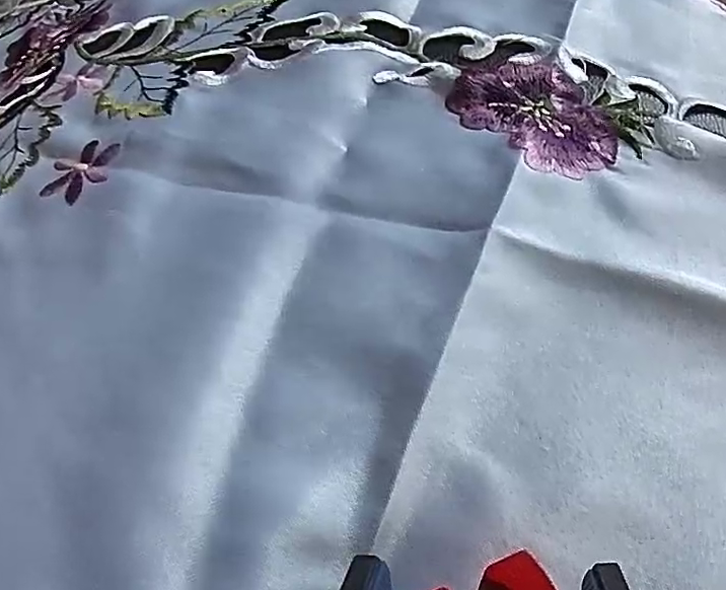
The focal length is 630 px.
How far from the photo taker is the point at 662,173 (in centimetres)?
17.6

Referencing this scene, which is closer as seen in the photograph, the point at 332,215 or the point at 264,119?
the point at 332,215

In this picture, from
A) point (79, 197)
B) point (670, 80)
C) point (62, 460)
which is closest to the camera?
point (62, 460)

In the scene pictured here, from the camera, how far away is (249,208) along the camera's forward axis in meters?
0.17

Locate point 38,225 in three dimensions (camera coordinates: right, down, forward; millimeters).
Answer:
(-104, -26, 180)

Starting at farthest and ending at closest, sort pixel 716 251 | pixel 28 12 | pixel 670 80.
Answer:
pixel 28 12
pixel 670 80
pixel 716 251

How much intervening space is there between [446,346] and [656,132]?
4.42 inches

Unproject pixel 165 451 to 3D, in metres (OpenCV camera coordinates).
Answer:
(-0.045, 0.033, 0.133)

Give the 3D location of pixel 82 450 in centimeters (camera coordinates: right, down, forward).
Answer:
(-6.8, 3.3, 13.5)

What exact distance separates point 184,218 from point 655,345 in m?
0.13

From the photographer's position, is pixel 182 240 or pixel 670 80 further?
pixel 670 80

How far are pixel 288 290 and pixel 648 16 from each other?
204mm

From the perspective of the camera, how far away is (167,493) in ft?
0.42

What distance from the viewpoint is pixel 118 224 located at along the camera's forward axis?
17.7 cm

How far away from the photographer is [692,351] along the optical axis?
0.455 ft

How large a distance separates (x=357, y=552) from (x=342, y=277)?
2.73 inches

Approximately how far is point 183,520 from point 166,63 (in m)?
0.18

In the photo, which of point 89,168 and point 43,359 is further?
point 89,168

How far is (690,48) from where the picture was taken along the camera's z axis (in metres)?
0.22

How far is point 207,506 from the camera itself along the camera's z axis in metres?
0.12

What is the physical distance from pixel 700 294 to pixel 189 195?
0.482 feet

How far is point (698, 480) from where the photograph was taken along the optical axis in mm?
119

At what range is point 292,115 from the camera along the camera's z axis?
0.20m
